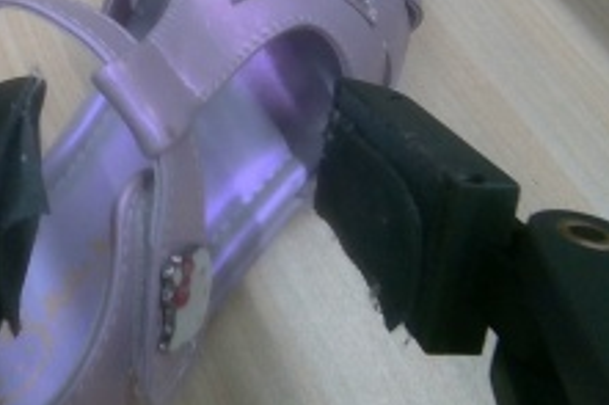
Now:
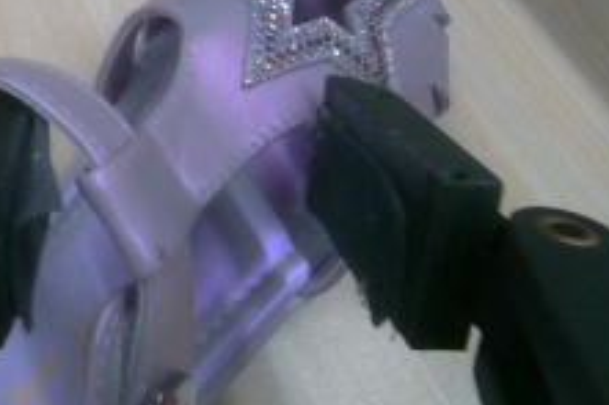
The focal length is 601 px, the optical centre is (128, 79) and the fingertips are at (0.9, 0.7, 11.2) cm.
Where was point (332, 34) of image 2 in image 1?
out of view
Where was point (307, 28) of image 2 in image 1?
out of view
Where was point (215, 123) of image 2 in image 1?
[210, 34]
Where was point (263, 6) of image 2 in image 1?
out of view
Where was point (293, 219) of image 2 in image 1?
[289, 128]
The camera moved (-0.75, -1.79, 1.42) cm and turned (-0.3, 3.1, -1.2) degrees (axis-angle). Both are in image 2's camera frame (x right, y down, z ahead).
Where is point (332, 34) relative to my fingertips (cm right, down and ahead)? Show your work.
Match in image 1: out of view, so can't triangulate
Depth by eye ≈ 11.3 cm
Right of the camera = (x - centre x) * depth / focal length = (332 - 128) * 11.3 / 601 = 3.8 cm
Down from the camera = (y - centre y) * depth / focal length = (34 - 79) * 11.3 / 601 = -0.8 cm
From the fingertips = (right, down, depth) - fingertips = (3.8, -0.8, 11.3) - (0.9, 0.7, 11.2) = (2.9, -1.5, 0.1) cm
Between the fingers? maybe
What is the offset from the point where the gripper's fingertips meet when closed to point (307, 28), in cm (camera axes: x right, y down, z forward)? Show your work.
Match in image 1: out of view, so can't triangulate
Depth by eye ≈ 11.7 cm
Right of the camera = (x - centre x) * depth / focal length = (307 - 128) * 11.7 / 601 = 3.5 cm
Down from the camera = (y - centre y) * depth / focal length = (28 - 79) * 11.7 / 601 = -1.0 cm
From the fingertips = (right, down, depth) - fingertips = (3.5, -1.0, 11.7) - (0.9, 0.7, 11.2) = (2.6, -1.7, 0.5) cm
Between the fingers? maybe
